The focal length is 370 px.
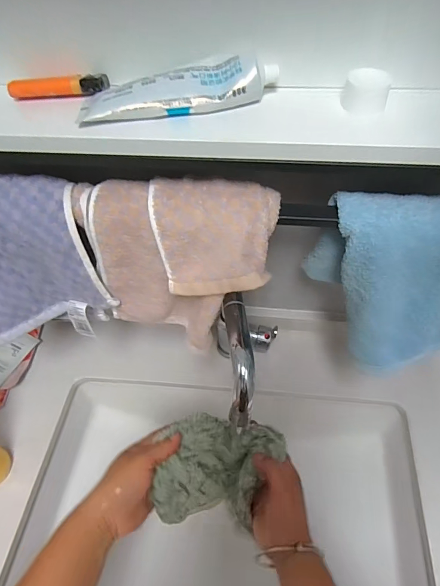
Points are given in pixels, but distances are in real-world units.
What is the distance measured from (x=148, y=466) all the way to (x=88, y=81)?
0.372 meters

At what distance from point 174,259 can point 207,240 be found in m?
0.039

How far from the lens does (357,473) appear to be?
59.7 cm

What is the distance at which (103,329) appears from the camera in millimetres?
640

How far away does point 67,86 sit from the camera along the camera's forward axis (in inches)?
12.46

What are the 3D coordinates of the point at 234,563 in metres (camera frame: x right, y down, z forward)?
(0.021, 0.396, 0.544)

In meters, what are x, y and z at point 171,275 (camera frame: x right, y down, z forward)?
(-0.047, -0.016, 0.360)

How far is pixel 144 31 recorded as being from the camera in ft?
2.050

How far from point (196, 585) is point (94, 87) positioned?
633 mm

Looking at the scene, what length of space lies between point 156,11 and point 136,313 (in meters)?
0.527

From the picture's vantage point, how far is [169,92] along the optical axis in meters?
0.291

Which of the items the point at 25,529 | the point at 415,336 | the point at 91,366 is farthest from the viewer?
the point at 91,366

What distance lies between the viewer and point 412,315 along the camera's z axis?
0.364 meters

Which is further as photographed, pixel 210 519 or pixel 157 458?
pixel 210 519

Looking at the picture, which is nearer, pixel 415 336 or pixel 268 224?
pixel 268 224

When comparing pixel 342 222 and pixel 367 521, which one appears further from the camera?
pixel 367 521

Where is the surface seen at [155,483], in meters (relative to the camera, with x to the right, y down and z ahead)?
(-0.069, 0.206, 0.401)

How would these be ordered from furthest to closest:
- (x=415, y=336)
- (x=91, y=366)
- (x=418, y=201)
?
(x=91, y=366), (x=415, y=336), (x=418, y=201)

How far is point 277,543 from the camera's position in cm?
38.5

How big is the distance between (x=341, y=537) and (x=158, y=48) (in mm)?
859

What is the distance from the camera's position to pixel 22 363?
62.7 cm

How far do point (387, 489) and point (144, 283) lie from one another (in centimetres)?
48.6

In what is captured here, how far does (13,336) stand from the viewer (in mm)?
440
